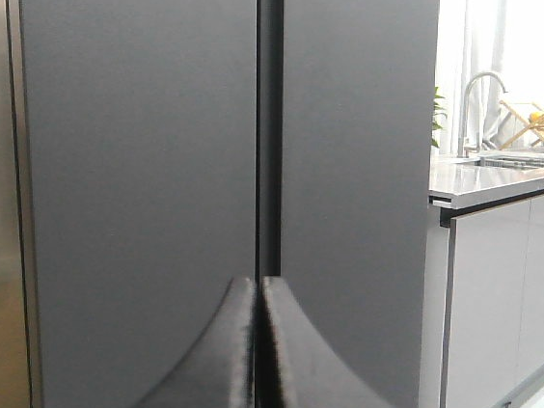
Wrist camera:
Which is nearest the camera out of the spot at pixel 409,248 and the spot at pixel 75,18?
A) the spot at pixel 409,248
B) the spot at pixel 75,18

B)

Where along the depth axis is the spot at pixel 528,216, counting from the camera?
A) 2292mm
B) 1486mm

B)

From the camera's point of view, how much farther is the spot at pixel 535,253 than the spot at pixel 40,140?
A) 1067mm
B) 1748mm

A)

how far is the spot at pixel 75,18 from the spot at pixel 535,253 in real life
A) 2261mm
B) 1543mm

B)

